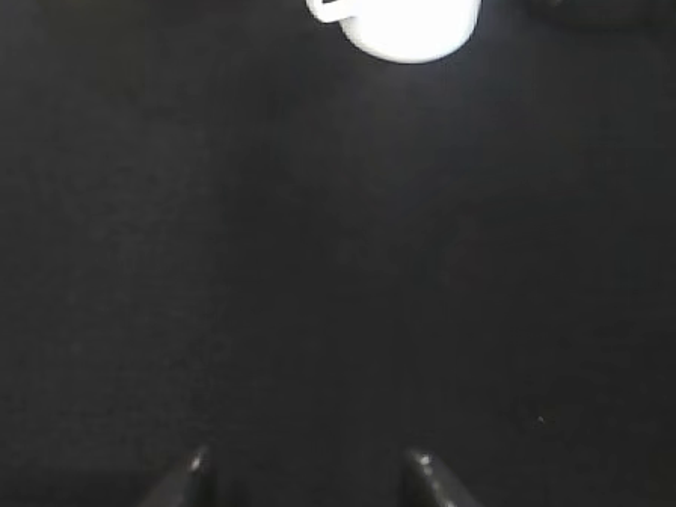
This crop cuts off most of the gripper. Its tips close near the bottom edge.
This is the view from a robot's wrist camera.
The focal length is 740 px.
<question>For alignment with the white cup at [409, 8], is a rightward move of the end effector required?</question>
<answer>Yes</answer>
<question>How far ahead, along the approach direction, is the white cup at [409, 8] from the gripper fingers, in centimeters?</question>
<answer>35.4 cm</answer>
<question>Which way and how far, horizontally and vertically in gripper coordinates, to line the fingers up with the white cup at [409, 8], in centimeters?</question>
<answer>Right 6.3 cm and up 7.9 cm</answer>
